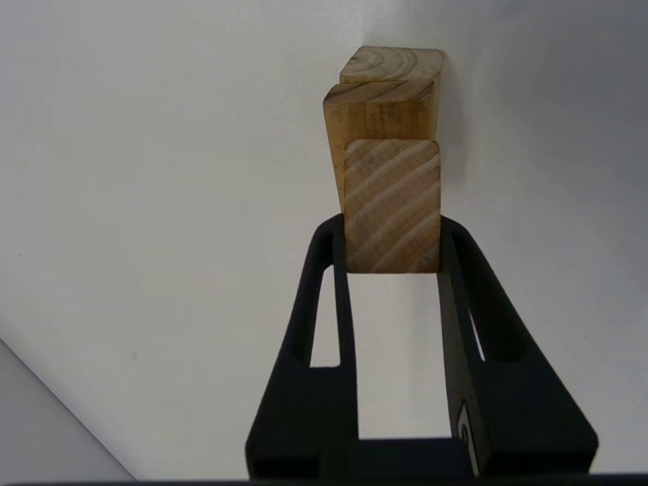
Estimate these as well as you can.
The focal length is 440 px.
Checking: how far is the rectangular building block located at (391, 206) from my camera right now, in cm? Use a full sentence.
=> Along the camera's viewing axis, the rectangular building block located at (391, 206) is 10.8 cm out.
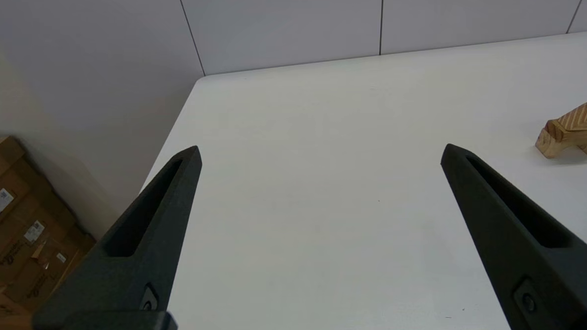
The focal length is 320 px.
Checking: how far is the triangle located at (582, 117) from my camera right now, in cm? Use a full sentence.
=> Along the camera's viewing axis, the triangle located at (582, 117) is 37.4 cm out.
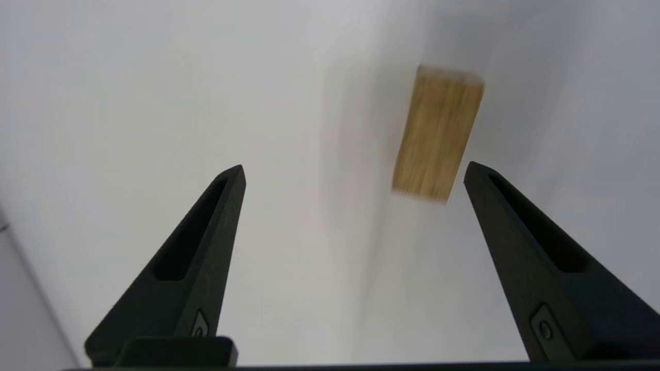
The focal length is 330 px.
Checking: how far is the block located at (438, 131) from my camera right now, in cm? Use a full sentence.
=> Along the camera's viewing axis, the block located at (438, 131) is 14.6 cm out.
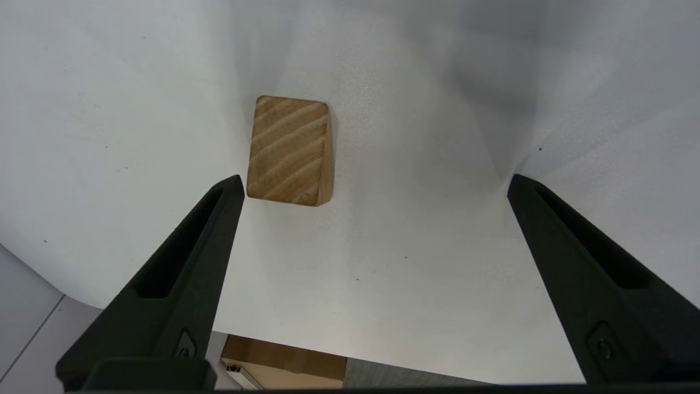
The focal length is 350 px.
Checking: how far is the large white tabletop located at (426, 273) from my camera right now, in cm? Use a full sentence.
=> Along the camera's viewing axis, the large white tabletop located at (426, 273) is 18.6 cm out.
